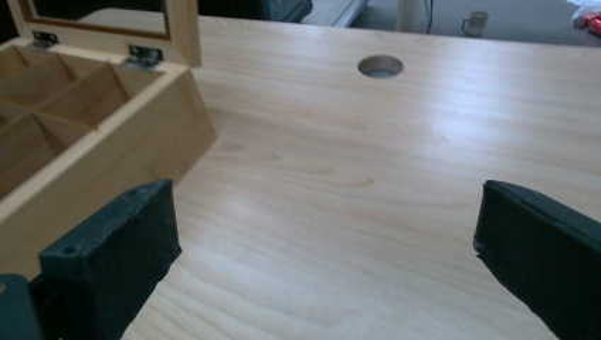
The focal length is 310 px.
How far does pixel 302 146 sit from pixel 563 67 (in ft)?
0.872

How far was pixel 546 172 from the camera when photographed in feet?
0.719

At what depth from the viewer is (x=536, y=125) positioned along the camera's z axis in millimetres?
251

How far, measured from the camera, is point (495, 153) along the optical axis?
0.237m

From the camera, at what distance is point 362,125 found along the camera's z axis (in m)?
0.279

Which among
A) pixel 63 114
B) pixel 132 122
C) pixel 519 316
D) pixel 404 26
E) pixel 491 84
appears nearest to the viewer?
pixel 519 316

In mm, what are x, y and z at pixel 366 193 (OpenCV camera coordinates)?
(49, 18, 229)

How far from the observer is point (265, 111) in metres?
0.312

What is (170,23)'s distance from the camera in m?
0.229

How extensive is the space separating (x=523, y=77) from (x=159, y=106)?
328mm

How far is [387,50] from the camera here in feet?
1.184

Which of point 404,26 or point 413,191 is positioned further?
point 404,26

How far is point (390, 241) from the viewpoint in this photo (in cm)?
20.0

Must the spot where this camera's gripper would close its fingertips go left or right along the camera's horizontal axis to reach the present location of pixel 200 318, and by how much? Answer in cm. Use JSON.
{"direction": "left", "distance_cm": 6.8}

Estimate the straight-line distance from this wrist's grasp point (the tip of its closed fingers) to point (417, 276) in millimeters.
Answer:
110

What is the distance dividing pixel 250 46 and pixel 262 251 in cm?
30.6

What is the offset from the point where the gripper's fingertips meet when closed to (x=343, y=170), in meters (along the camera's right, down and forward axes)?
(0.026, -0.006, 0.134)

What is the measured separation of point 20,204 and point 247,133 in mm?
172

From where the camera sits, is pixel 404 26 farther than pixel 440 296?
Yes

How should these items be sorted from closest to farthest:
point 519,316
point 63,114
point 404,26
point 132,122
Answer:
point 519,316, point 132,122, point 63,114, point 404,26

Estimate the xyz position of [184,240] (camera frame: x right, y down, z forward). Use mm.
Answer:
(-83, 51, 221)

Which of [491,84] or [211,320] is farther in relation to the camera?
[491,84]

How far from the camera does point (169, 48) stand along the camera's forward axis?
0.779 ft

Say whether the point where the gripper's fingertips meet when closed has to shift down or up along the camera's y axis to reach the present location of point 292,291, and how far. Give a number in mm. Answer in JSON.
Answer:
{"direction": "down", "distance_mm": 67}

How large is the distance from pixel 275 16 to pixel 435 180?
174.7cm

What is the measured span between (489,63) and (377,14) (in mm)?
1869

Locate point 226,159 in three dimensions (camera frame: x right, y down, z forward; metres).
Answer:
(-0.065, -0.009, 0.272)
